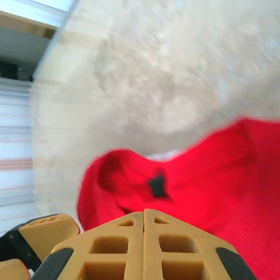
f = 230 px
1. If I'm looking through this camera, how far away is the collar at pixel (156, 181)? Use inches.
about 7.2 in
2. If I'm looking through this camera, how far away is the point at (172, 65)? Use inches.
about 8.2 in
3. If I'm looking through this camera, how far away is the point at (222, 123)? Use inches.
about 6.6 in
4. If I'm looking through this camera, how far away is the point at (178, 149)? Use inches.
about 8.0 in
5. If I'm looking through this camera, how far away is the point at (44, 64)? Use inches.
about 22.7 in
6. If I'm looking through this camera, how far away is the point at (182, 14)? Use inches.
about 7.9 in
